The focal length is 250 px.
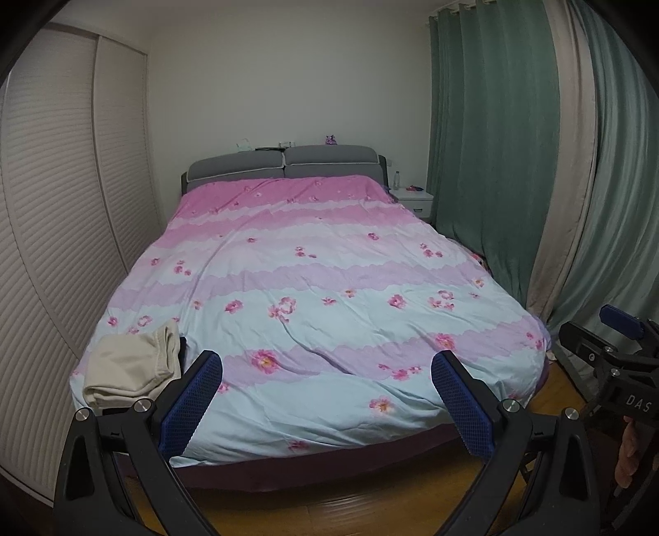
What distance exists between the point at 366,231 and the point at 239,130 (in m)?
1.691

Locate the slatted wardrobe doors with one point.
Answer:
[53,227]

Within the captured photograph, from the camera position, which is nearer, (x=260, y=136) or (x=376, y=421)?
(x=376, y=421)

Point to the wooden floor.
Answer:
(370, 507)

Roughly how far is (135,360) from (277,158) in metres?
1.963

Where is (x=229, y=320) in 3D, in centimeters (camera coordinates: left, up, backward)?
(30.1, -12.8, -74.0)

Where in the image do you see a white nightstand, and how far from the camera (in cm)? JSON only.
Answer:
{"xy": [414, 200], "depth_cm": 233.6}

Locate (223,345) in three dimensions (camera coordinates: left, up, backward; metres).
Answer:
(0.299, -0.190, -0.677)

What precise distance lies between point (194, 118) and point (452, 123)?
2361 millimetres

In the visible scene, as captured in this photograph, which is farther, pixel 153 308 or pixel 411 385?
pixel 153 308

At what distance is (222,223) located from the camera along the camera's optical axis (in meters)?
1.340

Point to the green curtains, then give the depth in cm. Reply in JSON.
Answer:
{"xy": [486, 144], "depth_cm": 150.1}

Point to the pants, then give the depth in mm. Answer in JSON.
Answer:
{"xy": [131, 371], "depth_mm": 485}

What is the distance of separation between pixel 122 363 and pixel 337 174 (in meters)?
2.000

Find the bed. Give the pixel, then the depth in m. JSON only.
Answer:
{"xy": [321, 289], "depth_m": 0.869}

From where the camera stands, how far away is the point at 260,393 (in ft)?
1.833

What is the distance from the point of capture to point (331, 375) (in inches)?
23.85

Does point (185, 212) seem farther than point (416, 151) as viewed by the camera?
No

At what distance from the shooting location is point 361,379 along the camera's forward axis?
593 mm

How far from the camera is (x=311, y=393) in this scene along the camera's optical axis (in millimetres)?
563

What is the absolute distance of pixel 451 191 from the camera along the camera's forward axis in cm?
201.9

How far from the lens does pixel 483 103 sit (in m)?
1.347

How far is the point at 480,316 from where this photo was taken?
29.35 inches
